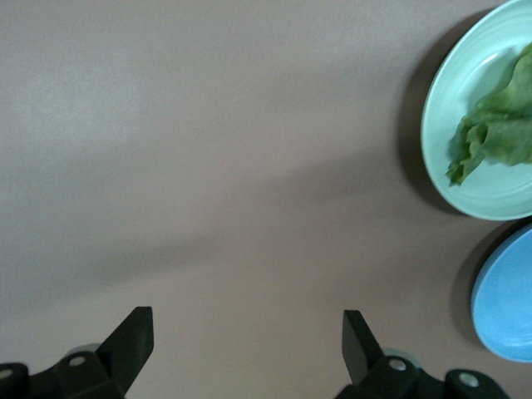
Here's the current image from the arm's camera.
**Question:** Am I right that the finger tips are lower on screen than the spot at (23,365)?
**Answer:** No

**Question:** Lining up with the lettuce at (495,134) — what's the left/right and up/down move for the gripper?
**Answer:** Right 21.5 cm, then up 11.3 cm

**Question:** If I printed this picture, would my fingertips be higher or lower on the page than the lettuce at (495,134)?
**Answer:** Lower

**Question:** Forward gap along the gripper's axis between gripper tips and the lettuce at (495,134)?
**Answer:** Roughly 13.6 cm

